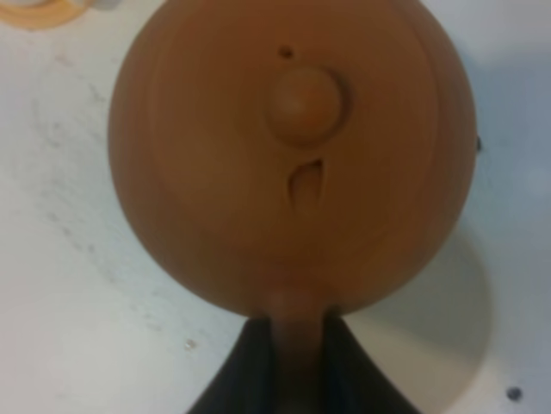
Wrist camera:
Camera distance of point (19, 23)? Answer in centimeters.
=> 25.6
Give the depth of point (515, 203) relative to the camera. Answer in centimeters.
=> 25.1
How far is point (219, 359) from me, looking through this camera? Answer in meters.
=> 0.250
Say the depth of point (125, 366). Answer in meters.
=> 0.251
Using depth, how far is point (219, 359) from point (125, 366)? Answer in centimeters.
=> 4.5
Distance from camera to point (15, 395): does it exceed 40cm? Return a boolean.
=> false
